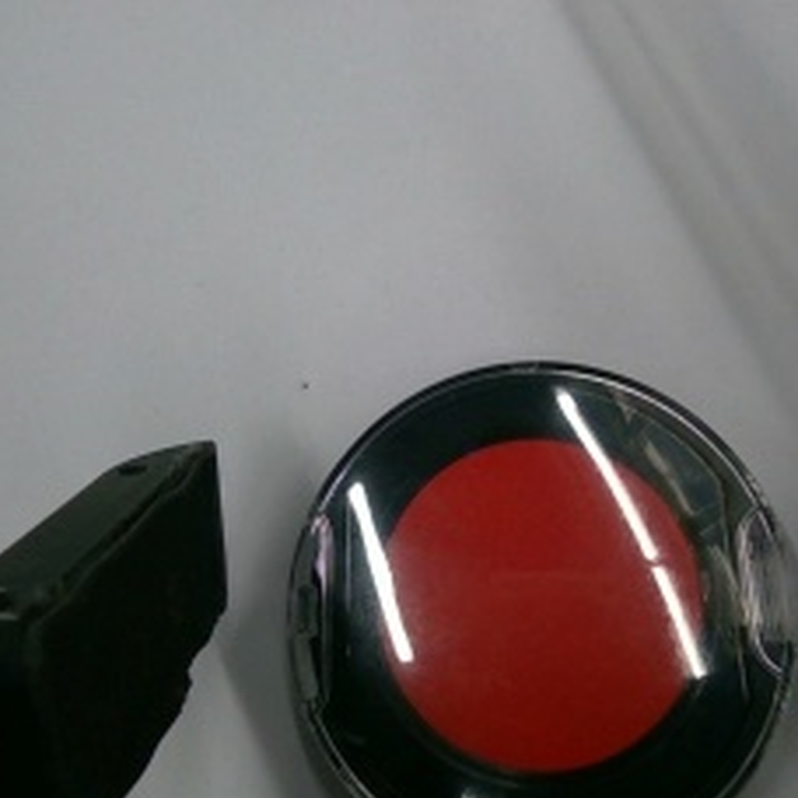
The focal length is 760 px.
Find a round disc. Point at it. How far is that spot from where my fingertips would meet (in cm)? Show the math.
Where the fingertips would meet: at (534, 478), depth ≈ 11.2 cm
Round disc: at (540, 607), depth ≈ 9.2 cm
Ahead = object depth - fingertip depth = 9.2 - 11.2 = -2.0 cm
Right of the fingertips ≈ -0.1 cm
Down from the fingertips ≈ 1.4 cm
Distance = sqrt(ahead^2 + right^2 + down^2) = sqrt((-2.0)^2 + (-0.1)^2 + 1.4^2) = 2.4 cm
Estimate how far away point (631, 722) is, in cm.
8.9
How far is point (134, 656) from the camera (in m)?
0.07
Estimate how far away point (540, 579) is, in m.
0.09
